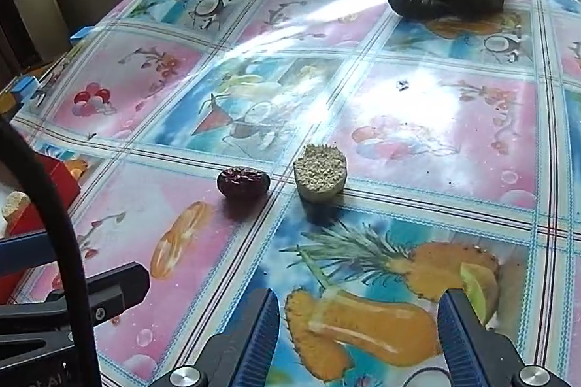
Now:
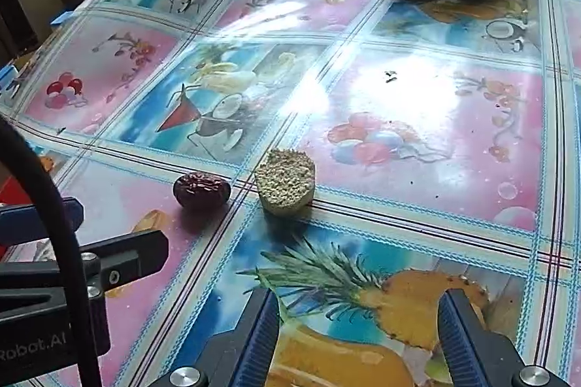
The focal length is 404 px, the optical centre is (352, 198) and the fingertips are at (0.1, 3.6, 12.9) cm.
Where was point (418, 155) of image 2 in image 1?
[431, 151]
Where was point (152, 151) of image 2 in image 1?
[189, 152]
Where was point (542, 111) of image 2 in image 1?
[536, 112]
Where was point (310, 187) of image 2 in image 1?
[343, 176]
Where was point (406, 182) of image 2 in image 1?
[423, 172]
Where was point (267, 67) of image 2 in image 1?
[291, 79]
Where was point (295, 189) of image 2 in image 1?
[330, 177]
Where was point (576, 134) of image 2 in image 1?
[566, 130]
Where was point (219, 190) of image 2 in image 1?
[261, 181]
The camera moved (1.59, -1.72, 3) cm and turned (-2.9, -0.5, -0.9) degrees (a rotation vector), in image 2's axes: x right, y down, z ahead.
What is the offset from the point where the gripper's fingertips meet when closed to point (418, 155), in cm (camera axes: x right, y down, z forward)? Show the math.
Same point in image 1: (431, 151)
Lens distortion: small
With the camera's turn undone = (431, 151) rotated by (2.9, 0.5, 0.9) degrees = (436, 131)
Parallax in y = 131 - 155 = -24 px
Pixels from centre = 131 - 198 = -67 px
Depth = (focal length * move down - pixels from centre * move ahead) / parallax = (404 * (-1.72) - (-67) * 3) / (-24) = (-694.88 - (-201)) / (-24) = -493.88 / (-24) = 20.6 cm
Right of the camera = (x - centre x) * depth / focal length = (418 - 352) * 20.6 / 404 = 3.4 cm
Down from the camera = (y - centre y) * depth / focal length = (155 - 198) * 20.6 / 404 = -2.2 cm
Offset = (right, down, depth) - fingertips = (3.4, -2.2, 20.6) - (0.1, 3.6, 12.9) = (3.3, -5.8, 7.7) cm
If I closed now, would that point be between the fingertips? no
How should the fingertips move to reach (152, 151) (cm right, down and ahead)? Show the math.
Same point in image 1: (189, 152)
Lens distortion: too large to triangulate
Depth by eye: about 23.1 cm
Right of the camera: about -12.6 cm
Down from the camera: about -3.0 cm
Offset = (right, down, depth) - fingertips = (-12.6, -3.0, 23.1) - (0.1, 3.6, 12.9) = (-12.7, -6.6, 10.2) cm
If I closed now, would that point be between the fingertips? no
